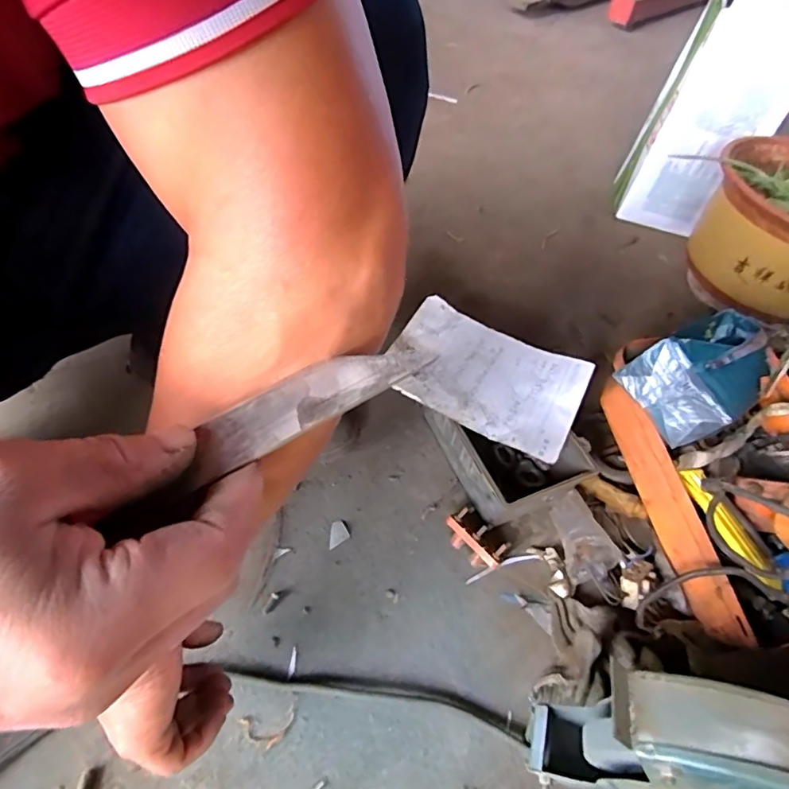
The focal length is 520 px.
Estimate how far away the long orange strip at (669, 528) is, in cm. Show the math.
Endpoints: (608, 381), (735, 643)
True span ~ 28.2 cm
Span in the image = sqrt((735 - 608)**2 + (643 - 381)**2) = 291 px
Distance from the camera = focal length * true span / span in the image = 520 * 28.2 / 291 = 50.4 cm
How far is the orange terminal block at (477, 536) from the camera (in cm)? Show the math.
Endpoints: (450, 515), (501, 562)
True span ~ 6.9 cm
Span in the image = sqrt((501 - 450)**2 + (562 - 515)**2) = 69 px
Distance from the camera = focal length * true span / span in the image = 520 * 6.9 / 69 = 52.0 cm
